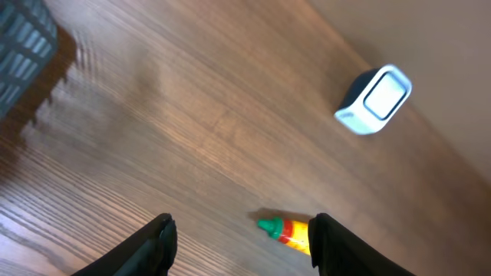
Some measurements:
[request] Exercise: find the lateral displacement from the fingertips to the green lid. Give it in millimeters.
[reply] Around 47 millimeters right.
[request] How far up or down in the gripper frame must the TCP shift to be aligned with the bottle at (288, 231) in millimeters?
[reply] Should be 279 millimeters down.
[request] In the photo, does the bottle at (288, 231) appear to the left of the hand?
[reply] No
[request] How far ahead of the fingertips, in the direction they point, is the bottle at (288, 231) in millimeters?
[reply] 262 millimeters forward.
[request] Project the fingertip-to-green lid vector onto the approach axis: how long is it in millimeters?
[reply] 270 millimeters more.
